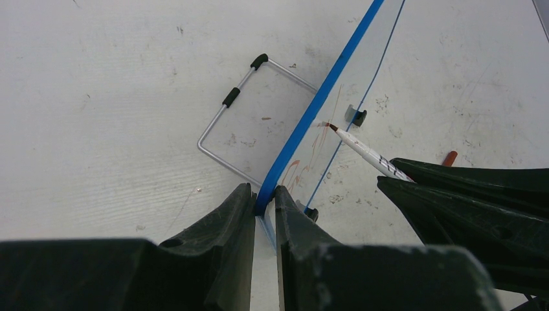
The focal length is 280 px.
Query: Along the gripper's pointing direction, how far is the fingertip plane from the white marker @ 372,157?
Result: The white marker @ 372,157: 0.052 m.
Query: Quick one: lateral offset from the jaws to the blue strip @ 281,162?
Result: Just about 0.009 m to the right.
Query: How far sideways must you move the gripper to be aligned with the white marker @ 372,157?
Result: Best guess: 0.079 m to the right.
